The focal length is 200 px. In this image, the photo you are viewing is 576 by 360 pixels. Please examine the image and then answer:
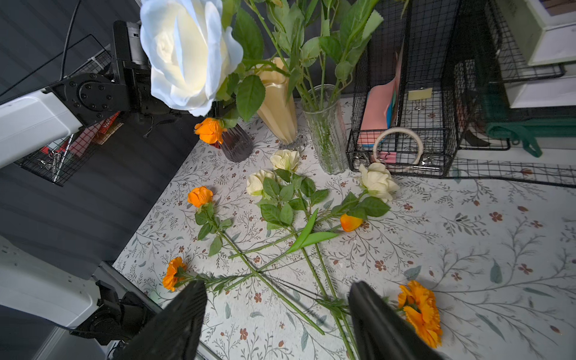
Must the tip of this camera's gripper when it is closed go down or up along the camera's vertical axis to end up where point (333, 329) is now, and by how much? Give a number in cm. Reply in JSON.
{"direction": "down", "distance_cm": 19.7}

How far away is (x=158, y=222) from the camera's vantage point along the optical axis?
0.672 metres

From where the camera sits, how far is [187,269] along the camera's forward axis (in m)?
0.528

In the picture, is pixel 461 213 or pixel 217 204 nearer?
pixel 461 213

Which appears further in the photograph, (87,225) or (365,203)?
(87,225)

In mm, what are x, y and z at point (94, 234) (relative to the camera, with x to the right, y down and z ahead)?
(-599, 178, 654)

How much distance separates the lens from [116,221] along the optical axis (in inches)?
27.58

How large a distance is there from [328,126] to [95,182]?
2.396 feet

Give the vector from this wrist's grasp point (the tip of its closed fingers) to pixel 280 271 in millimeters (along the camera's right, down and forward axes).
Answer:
(2, 141, 342)

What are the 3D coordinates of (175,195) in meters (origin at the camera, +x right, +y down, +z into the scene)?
(-0.369, 0.064, 0.718)

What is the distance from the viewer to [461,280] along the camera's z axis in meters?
0.322

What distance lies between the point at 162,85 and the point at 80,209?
2.348ft

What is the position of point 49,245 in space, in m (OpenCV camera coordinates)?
(-0.650, 0.184, 0.569)

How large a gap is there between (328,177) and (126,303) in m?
0.577

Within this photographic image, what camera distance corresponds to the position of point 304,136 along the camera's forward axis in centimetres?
63.4

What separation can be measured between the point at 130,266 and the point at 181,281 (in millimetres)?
249

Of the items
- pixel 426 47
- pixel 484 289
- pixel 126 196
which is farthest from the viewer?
pixel 126 196

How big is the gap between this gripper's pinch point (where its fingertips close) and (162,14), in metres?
0.168

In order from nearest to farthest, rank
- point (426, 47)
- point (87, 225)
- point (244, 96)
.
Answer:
point (244, 96)
point (426, 47)
point (87, 225)

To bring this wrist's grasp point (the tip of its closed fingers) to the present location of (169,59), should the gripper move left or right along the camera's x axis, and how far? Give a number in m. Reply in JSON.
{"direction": "left", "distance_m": 0.075}

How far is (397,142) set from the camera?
49.2cm

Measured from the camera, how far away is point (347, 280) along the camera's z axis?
0.382m

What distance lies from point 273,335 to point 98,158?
27.75 inches

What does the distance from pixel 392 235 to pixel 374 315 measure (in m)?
0.381

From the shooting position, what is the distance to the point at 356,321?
84 mm

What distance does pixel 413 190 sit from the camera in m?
0.425

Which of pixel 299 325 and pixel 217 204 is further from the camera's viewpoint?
pixel 217 204
